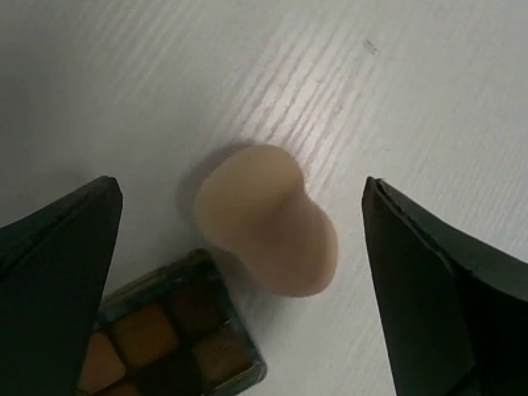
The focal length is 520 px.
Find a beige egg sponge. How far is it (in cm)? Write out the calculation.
Position in the image: (254, 207)
Edges: (219, 166), (332, 279)
Span in pixels = sqrt((332 - 219)^2 + (279 - 166)^2) = 160 px
True span ≈ 5.7 cm
Depth = focal length * true span / span in pixels = 520 * 5.7 / 160 = 18.5 cm
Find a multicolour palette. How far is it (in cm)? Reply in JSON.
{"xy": [172, 350], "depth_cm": 18.4}
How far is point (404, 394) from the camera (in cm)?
10.9
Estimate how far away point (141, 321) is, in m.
0.181
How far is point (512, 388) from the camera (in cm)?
6.4
